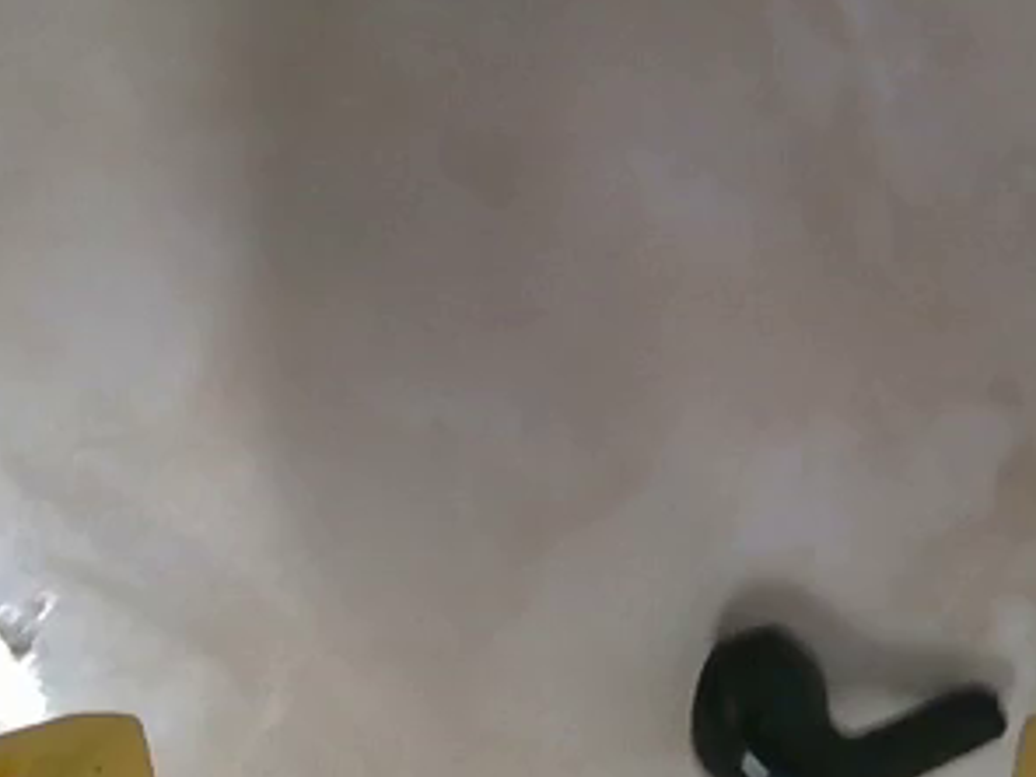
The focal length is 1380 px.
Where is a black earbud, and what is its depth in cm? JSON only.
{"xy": [768, 740], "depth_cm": 13.2}
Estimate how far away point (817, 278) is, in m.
0.13
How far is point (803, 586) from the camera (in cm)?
14.0
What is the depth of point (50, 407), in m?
0.13
